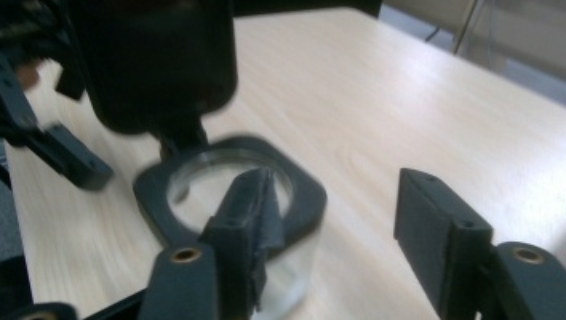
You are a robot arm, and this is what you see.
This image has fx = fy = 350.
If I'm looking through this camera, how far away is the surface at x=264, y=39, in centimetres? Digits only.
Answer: 51.9
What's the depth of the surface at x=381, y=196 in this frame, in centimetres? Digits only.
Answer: 28.4
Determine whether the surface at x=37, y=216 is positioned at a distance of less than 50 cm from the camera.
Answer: yes
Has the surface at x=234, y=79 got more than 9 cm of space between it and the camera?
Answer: yes
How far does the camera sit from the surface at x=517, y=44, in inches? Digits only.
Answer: 53.8
